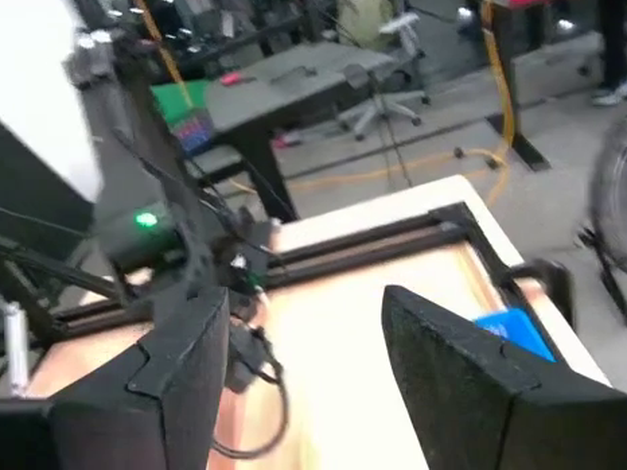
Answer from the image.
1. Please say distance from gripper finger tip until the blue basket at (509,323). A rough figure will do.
I'd put it at 388 millimetres.
